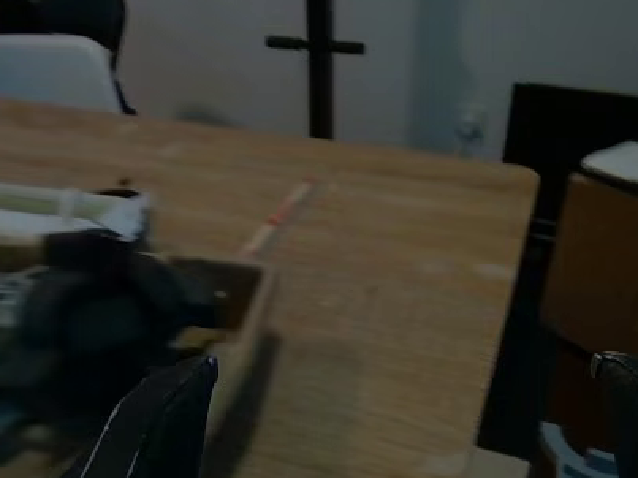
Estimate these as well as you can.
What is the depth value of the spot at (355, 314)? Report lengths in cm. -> 42.5 cm
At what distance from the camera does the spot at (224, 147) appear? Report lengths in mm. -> 704 mm
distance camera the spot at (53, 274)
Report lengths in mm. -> 287 mm
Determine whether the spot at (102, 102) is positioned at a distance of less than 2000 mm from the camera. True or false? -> True
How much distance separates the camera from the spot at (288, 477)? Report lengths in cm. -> 30.3 cm
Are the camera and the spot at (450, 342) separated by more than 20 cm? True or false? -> True
